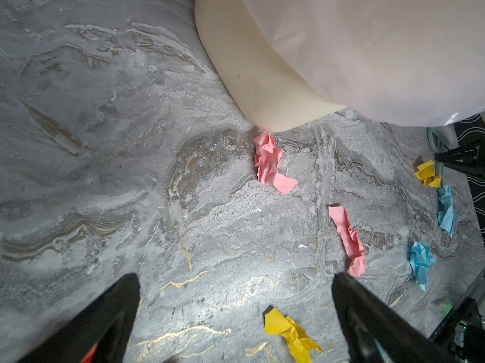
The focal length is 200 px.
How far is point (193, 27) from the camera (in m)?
0.239
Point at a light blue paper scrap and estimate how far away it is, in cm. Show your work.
Location: (445, 214)
Edge pixels: (445, 185), (446, 231)
Span in the image = sqrt((446 - 445)^2 + (231 - 185)^2) = 46 px
Physical span ≈ 9.3 cm
Depth = focal length * physical span / span in the image = 200 * 9.3 / 46 = 40.4 cm
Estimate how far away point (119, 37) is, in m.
0.201
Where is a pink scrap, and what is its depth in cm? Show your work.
Location: (269, 155)
Edge pixels: (254, 136), (284, 193)
Span in the image = sqrt((284 - 254)^2 + (193 - 136)^2) = 64 px
Physical span ≈ 7.4 cm
Depth = focal length * physical span / span in the image = 200 * 7.4 / 64 = 23.1 cm
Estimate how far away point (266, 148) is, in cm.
23.7
